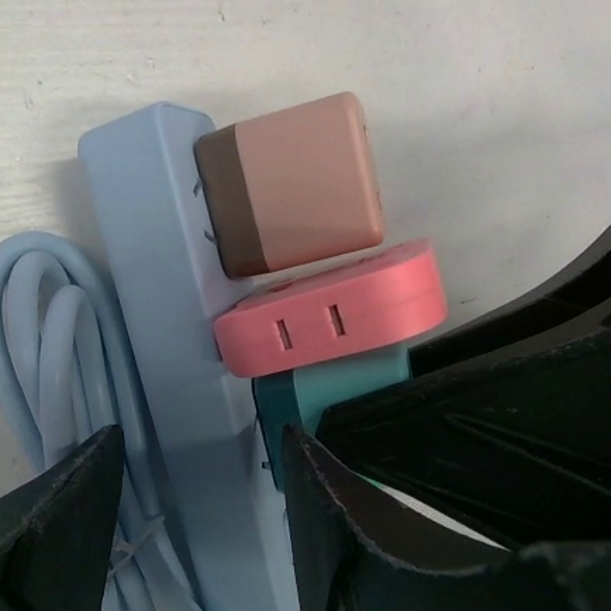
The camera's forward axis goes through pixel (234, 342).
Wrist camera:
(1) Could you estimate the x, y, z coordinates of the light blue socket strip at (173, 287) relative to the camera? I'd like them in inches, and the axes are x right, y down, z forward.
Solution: [-0.6, -0.6, 5.7]
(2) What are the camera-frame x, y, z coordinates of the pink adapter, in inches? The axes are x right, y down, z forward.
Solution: [1.2, -0.3, 4.8]
